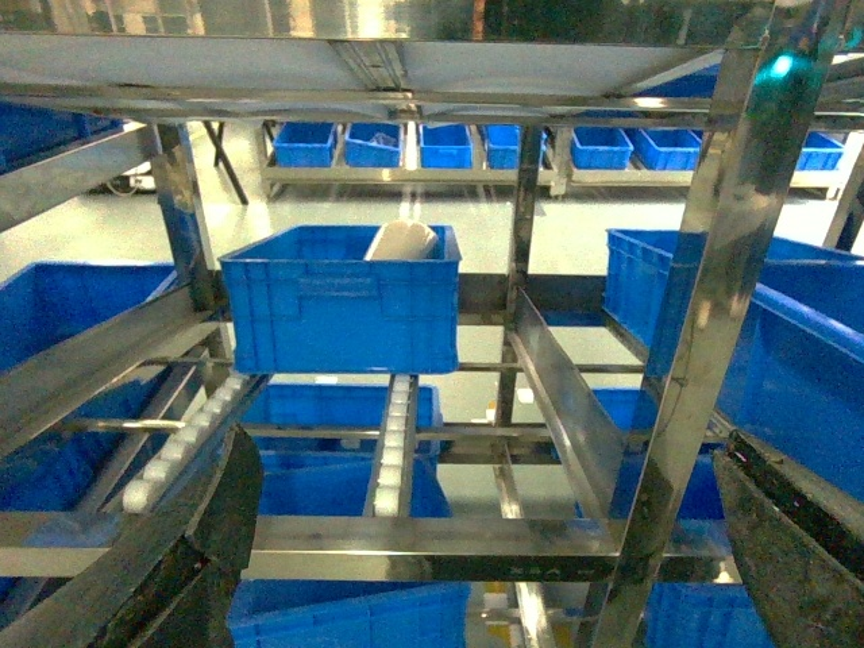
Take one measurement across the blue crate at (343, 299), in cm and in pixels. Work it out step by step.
True span: about 30.3 cm
Opposite edges: (230, 299), (456, 299)
Apparent span = 456 - 230 = 226 px
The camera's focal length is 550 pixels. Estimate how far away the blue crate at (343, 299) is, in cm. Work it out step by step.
Distance from the camera = focal length * true span / apparent span = 550 * 30.3 / 226 = 73.7 cm
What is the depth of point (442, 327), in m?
0.75
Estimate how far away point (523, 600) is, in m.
0.93
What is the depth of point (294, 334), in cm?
74.6
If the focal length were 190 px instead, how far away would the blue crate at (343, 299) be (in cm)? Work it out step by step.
Distance from the camera = focal length * true span / apparent span = 190 * 30.3 / 226 = 25.5 cm
